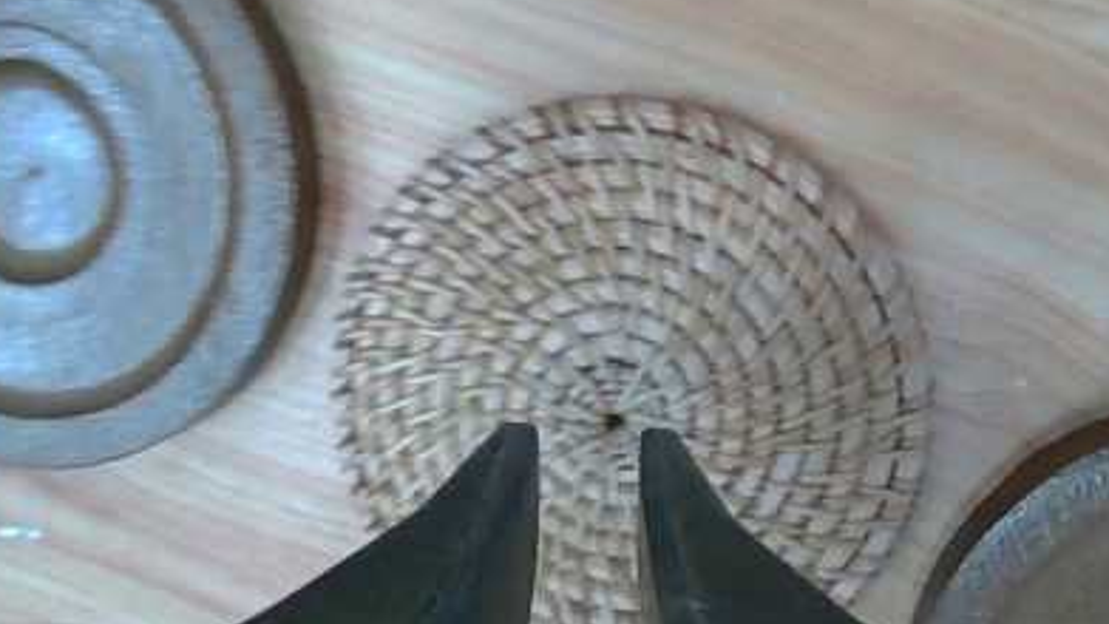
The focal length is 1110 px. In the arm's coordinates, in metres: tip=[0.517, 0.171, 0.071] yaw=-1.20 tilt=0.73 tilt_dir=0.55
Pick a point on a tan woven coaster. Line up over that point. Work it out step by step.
Tan woven coaster: pixel (599, 273)
Spot straight below the gripper: (635, 384)
Offset right in the picture ≈ -0.006 m
Offset up in the picture ≈ 0.020 m
Picture right, in the arm's axes = (cos(yaw), sin(yaw)) = (cos(-1.20), sin(-1.20)) = (0.362, -0.932)
Picture up, in the arm's axes = (-sin(yaw), cos(yaw)) = (0.932, 0.362)
Move = offset right * picture right + offset up * picture up = -0.006 * (0.362, -0.932) + 0.020 * (0.932, 0.362) = (0.016, 0.013) m
Target = tip + move = (0.517, 0.171) + (0.016, 0.013) = (0.533, 0.184) m
Distance to move = sqrt(0.016^2 + 0.013^2) = 0.021 m
Lined up to begin with (within 0.02 m)? 0.021 >= 0.02, so no
